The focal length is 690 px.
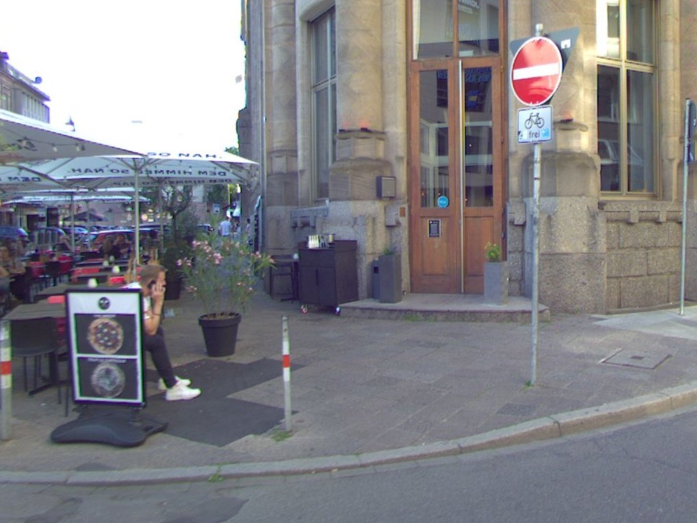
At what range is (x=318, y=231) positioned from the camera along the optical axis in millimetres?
11675

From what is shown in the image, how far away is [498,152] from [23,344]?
721 cm

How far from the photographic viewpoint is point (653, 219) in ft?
36.2

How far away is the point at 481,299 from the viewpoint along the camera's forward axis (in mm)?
10103

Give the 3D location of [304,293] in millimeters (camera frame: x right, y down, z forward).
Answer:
(-673, 485, 11101)

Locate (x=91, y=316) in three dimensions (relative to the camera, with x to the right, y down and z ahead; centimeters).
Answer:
(-195, 40, 558)

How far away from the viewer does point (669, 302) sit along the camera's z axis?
1107cm

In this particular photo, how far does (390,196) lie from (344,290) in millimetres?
1756

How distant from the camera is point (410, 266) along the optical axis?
37.6ft

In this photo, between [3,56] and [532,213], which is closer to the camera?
[532,213]

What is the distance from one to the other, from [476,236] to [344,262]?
220 centimetres

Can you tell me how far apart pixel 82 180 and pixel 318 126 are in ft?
17.6

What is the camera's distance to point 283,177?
14.2m

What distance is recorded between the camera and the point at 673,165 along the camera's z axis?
1150cm

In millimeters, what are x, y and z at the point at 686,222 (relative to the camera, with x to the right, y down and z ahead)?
(5977, -646, 11543)

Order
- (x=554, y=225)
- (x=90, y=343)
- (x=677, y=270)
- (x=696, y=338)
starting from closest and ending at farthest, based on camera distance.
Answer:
(x=90, y=343) < (x=696, y=338) < (x=554, y=225) < (x=677, y=270)

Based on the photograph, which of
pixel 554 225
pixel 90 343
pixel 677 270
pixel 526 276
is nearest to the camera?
pixel 90 343

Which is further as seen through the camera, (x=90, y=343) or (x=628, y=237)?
(x=628, y=237)

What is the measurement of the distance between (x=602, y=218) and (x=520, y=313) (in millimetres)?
2046

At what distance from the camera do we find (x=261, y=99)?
14.1 meters

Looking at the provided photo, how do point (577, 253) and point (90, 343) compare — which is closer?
point (90, 343)

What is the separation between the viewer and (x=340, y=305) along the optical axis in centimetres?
1061

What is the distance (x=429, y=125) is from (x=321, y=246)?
3.63m
